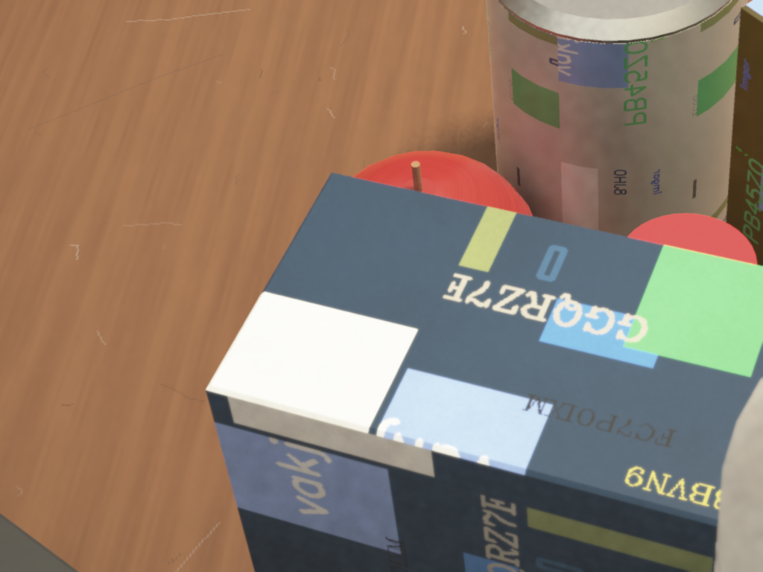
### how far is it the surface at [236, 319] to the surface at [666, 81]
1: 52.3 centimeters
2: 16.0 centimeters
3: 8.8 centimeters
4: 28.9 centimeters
2

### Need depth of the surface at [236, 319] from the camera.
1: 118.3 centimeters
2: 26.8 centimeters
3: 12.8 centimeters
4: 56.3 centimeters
4

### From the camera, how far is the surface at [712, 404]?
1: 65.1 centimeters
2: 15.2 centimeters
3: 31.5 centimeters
3

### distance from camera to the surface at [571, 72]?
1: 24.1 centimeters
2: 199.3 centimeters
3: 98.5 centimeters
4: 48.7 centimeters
4

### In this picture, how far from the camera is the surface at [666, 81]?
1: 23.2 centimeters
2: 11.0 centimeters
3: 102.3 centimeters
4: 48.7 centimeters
4

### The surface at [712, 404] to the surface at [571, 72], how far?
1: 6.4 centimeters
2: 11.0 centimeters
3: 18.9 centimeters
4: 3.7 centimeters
3

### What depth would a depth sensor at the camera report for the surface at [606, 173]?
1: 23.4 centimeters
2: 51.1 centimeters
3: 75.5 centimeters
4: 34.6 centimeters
2

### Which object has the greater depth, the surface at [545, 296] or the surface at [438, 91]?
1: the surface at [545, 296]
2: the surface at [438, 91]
2

